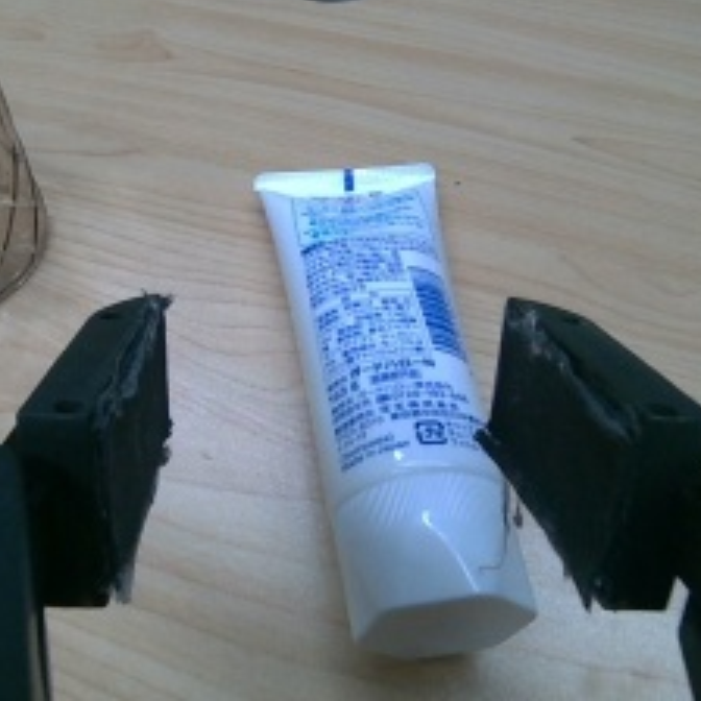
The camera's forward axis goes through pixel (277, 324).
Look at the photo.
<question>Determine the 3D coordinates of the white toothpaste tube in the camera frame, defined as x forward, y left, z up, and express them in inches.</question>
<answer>(4.9, -1.1, -1.9)</answer>
